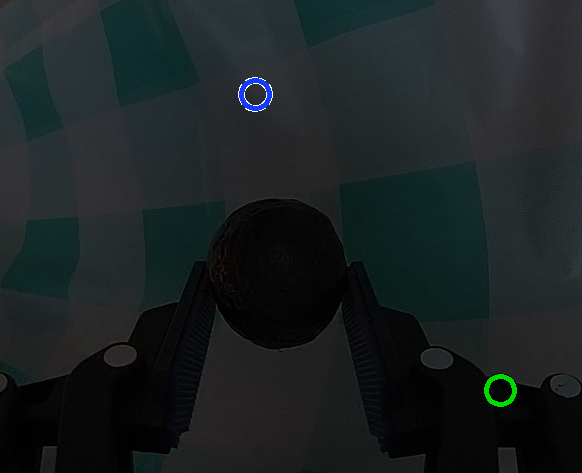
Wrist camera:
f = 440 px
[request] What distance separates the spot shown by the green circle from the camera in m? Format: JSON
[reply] {"estimate_m": 0.079}
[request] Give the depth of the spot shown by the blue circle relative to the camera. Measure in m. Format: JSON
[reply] {"estimate_m": 0.179}
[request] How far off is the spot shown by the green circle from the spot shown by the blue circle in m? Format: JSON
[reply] {"estimate_m": 0.149}
